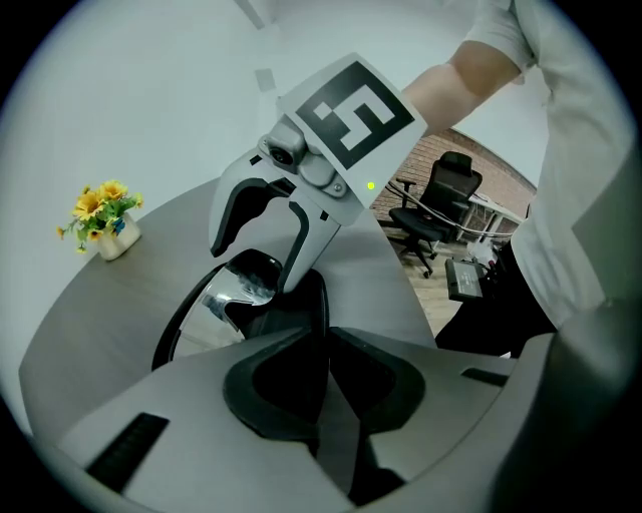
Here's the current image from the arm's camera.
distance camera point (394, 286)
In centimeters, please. 19.5
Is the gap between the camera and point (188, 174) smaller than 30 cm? No
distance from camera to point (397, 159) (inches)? 2.9
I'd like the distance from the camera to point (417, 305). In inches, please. 6.7
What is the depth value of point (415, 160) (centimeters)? 126.2
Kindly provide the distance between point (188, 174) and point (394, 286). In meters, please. 0.912
